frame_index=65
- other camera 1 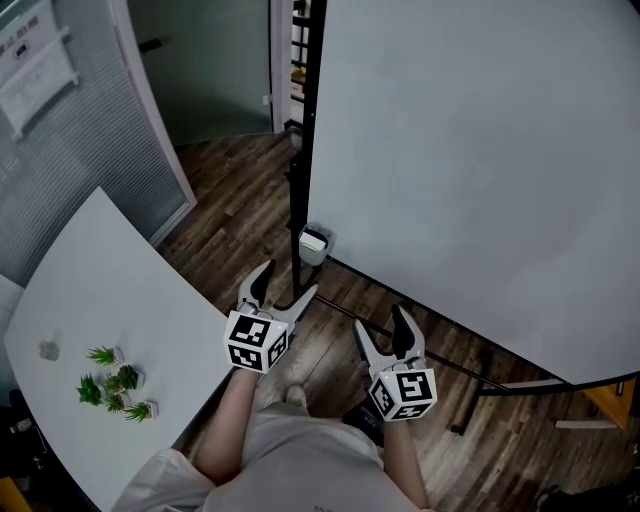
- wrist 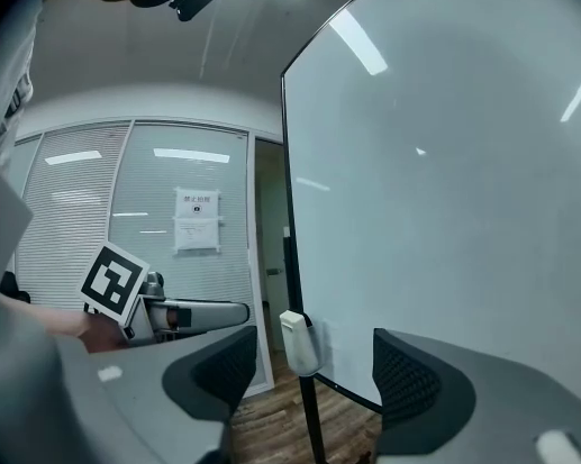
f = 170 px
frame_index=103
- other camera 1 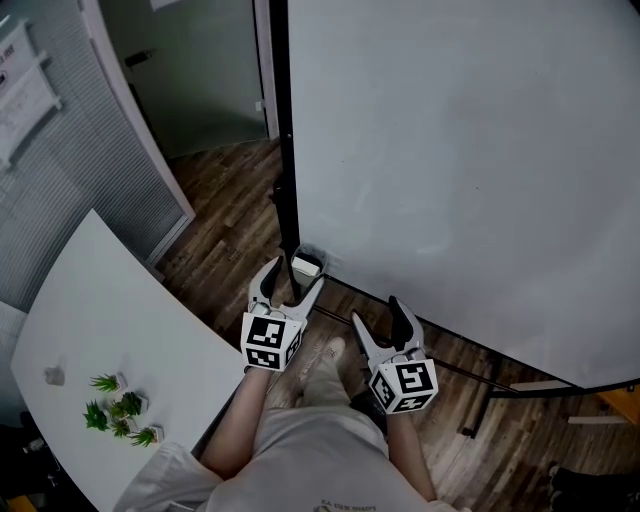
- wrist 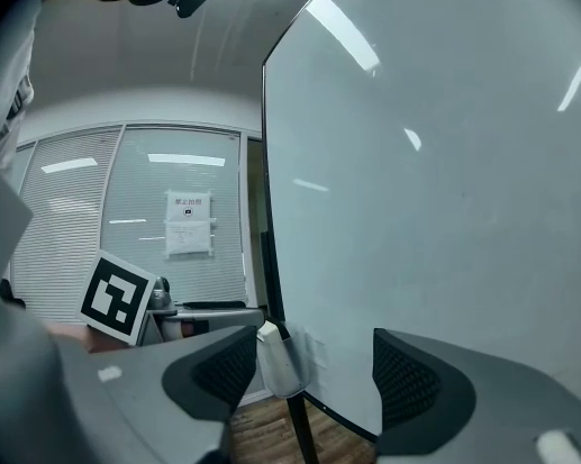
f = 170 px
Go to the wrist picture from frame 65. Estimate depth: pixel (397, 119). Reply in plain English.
It's roughly 17.9 centimetres from the lens.
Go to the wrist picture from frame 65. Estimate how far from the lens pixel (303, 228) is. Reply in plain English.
That's 34.6 centimetres.
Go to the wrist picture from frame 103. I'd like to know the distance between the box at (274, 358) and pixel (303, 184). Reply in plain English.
Just about 24.6 centimetres.
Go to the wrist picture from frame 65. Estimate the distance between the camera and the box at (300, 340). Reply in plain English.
Estimated at 24.8 centimetres.
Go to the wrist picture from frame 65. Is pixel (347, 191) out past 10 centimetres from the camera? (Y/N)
Y
